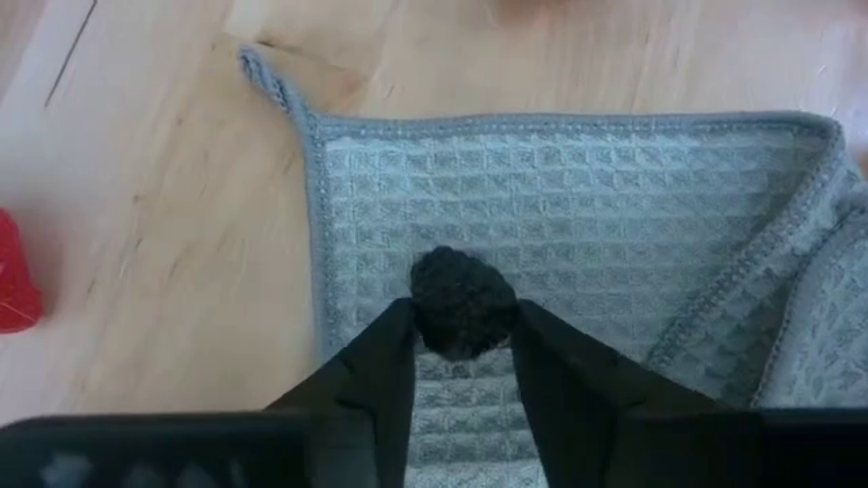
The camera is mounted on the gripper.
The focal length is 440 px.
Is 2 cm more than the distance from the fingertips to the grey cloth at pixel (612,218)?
No
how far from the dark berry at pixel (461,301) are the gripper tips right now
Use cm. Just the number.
1.3
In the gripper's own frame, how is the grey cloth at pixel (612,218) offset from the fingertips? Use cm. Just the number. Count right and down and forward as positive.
(3.7, -2.0, 1.5)
